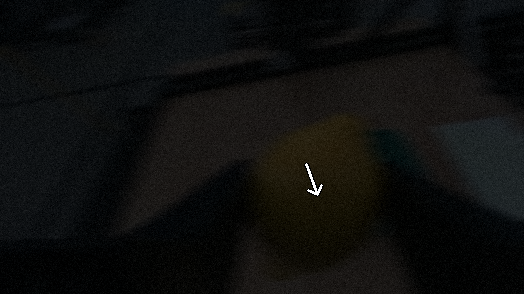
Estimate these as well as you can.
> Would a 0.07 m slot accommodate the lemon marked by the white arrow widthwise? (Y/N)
Y
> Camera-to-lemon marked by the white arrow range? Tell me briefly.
It's 0.083 m away.
